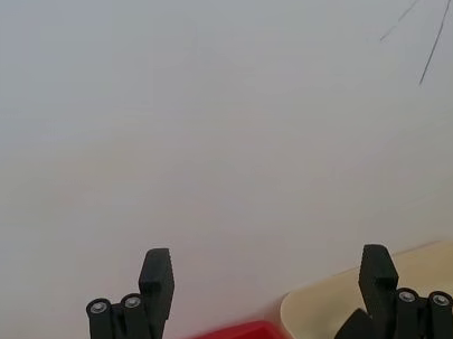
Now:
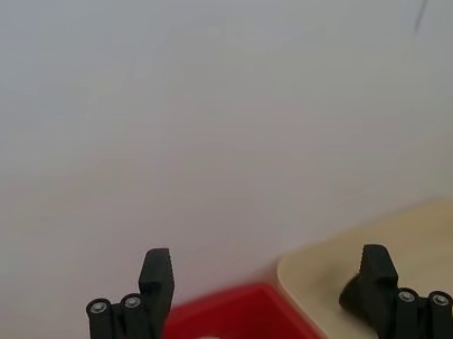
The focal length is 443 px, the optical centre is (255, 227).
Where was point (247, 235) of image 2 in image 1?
[251, 275]
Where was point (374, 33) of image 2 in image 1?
[378, 88]
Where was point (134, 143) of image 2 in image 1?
[148, 191]
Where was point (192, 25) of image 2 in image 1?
[208, 85]
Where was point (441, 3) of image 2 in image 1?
[443, 61]
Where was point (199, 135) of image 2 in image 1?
[209, 184]
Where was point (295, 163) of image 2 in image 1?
[300, 209]
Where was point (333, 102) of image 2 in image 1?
[338, 152]
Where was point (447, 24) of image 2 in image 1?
[449, 79]
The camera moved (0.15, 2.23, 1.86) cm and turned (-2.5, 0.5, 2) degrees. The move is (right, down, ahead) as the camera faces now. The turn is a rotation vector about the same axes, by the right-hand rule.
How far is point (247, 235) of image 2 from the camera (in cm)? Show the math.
In image 1: (251, 275)
Lens distortion: small
With the camera's turn undone = (251, 275) rotated by (2.5, -0.5, -2) degrees = (248, 256)
Disparity in y = 256 - 235 = 21 px
Pixels from centre = 256 - 227 = 29 px
Depth = (focal length * move down - pixels from centre * move ahead) / disparity = (443 * 2.23 - 29 * 1.86) / 21 = (987.89 - 53.94) / 21 = 933.95 / 21 = 44.5 cm
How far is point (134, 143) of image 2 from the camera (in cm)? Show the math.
In image 1: (148, 191)
Lens distortion: small
With the camera's turn undone = (148, 191) rotated by (2.5, -0.5, -2) degrees = (142, 175)
Disparity in y = 175 - 143 = 32 px
Pixels from centre = 175 - 227 = -52 px
Depth = (focal length * move down - pixels from centre * move ahead) / disparity = (443 * 2.23 - (-52) * 1.86) / 32 = (987.89 - (-96.72)) / 32 = 1084.61 / 32 = 33.9 cm
